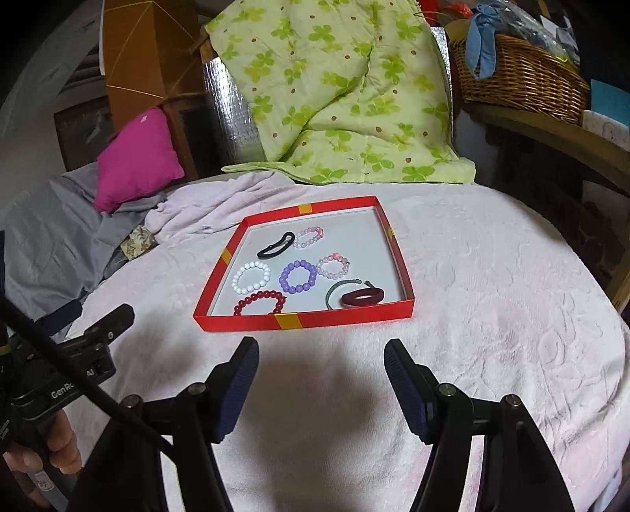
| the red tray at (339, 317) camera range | 25.5 cm. |
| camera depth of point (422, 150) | 66.4 cm. |
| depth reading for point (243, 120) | 85.3 cm. |
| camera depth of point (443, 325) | 24.2 cm. |
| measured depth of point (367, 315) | 25.2 cm. |
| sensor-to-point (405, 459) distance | 14.6 cm. |
